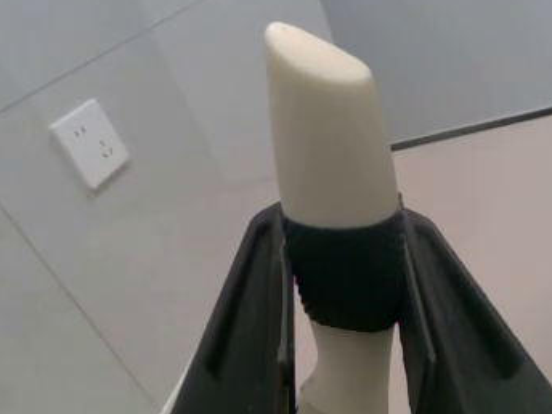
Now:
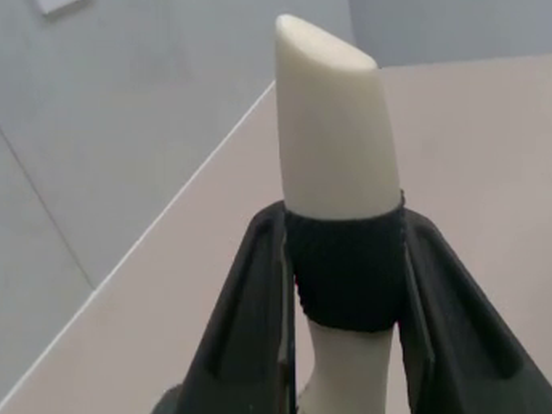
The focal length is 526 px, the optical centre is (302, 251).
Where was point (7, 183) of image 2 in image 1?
[78, 337]
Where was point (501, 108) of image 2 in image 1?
[501, 180]
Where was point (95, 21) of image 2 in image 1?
[132, 181]
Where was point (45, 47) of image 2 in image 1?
[96, 215]
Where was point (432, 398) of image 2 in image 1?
on the gripper
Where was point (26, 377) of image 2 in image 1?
out of view
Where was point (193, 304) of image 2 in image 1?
hidden
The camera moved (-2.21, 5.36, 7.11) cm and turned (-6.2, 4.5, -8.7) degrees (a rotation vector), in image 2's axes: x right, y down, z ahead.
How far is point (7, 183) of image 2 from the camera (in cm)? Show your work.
In image 1: (78, 337)
Lens distortion: small
With the camera's turn undone = (78, 337) rotated by (6.2, -4.5, 8.7) degrees = (23, 243)
Parallax in y = 243 - 183 = 60 px
Pixels from centre = 243 - 251 = -8 px
Depth = (focal length * move down - pixels from centre * move ahead) / parallax = (526 * 5.36 - (-8) * 7.11) / 60 = (2819.36 - (-56.88)) / 60 = 2876.24 / 60 = 47.9 cm
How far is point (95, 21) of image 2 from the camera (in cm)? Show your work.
In image 1: (132, 181)
Lens distortion: small
With the camera's turn undone = (132, 181) rotated by (6.2, -4.5, 8.7) degrees = (98, 90)
Parallax in y = 90 - 21 = 69 px
Pixels from centre = 90 - 251 = -161 px
Depth = (focal length * move down - pixels from centre * move ahead) / parallax = (526 * 5.36 - (-161) * 7.11) / 69 = (2819.36 - (-1144.71)) / 69 = 3964.07 / 69 = 57.5 cm
